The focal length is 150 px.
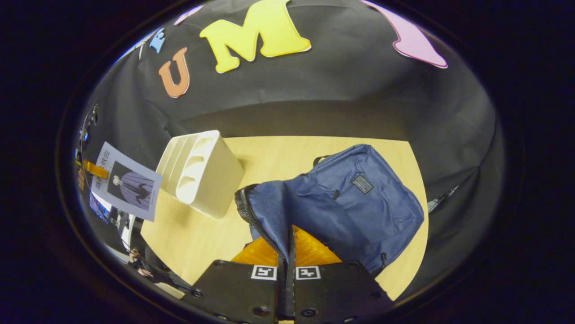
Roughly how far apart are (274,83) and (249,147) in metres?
0.295

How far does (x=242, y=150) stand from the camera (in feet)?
1.824

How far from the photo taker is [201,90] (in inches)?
17.29

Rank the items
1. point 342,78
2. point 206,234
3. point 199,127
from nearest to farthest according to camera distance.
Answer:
point 342,78 < point 206,234 < point 199,127

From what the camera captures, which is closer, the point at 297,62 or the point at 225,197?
the point at 297,62

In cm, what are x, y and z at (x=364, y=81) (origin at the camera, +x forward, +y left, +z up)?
(26.1, -18.7, 23.3)

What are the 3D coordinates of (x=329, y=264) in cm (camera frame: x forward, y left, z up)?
(6.7, -2.5, -7.0)

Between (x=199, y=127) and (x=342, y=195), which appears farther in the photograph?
(x=199, y=127)

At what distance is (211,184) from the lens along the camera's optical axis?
34.1 centimetres

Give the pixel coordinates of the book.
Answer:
(127, 187)

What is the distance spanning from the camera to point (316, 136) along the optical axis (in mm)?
491

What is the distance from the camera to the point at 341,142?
1.447ft

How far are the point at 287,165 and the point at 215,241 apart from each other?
1.173ft

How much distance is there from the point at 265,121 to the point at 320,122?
20.1 cm

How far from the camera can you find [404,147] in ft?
1.163

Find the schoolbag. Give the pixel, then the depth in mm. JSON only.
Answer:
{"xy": [350, 202], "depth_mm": 286}

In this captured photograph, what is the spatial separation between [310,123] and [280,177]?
0.217 meters

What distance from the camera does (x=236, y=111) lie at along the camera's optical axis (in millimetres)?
489

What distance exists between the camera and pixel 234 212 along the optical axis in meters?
0.395
